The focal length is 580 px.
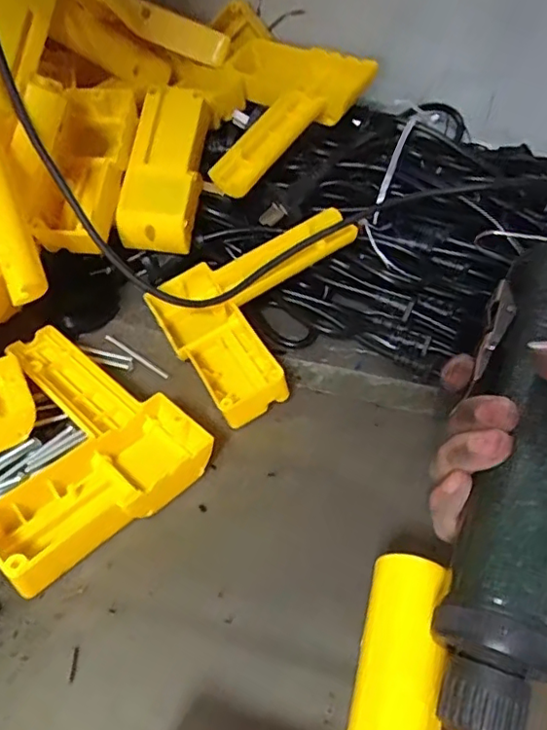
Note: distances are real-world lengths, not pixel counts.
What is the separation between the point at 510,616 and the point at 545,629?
0.012 metres

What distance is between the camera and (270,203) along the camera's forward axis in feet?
1.332

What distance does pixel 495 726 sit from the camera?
0.180m

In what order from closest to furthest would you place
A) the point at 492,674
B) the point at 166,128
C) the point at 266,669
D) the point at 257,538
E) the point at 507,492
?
1. the point at 492,674
2. the point at 507,492
3. the point at 266,669
4. the point at 257,538
5. the point at 166,128

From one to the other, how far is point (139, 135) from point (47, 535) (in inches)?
10.43

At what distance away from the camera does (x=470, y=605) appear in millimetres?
193

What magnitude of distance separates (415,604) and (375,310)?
0.730 ft

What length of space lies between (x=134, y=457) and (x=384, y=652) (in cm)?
17.1

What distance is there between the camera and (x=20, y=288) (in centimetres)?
31.1

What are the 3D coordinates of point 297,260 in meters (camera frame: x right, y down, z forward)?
(0.016, -0.068, 0.377)

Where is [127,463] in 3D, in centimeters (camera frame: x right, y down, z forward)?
(-8.2, 5.5, 32.5)

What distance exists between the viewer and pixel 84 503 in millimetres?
303

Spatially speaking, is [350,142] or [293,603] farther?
[350,142]

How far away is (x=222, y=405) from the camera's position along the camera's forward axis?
1.090 feet

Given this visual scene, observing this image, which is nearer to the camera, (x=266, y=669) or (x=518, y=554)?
(x=518, y=554)

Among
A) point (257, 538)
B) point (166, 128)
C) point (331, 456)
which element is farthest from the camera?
point (166, 128)

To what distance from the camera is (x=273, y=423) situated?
0.349m

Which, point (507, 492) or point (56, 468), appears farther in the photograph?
point (56, 468)

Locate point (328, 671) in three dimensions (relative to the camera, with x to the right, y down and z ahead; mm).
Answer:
(24, 134, 253)

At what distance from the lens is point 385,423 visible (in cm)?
35.1

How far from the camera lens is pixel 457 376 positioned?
243 mm

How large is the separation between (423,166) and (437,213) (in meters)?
0.036

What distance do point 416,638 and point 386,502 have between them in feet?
0.337
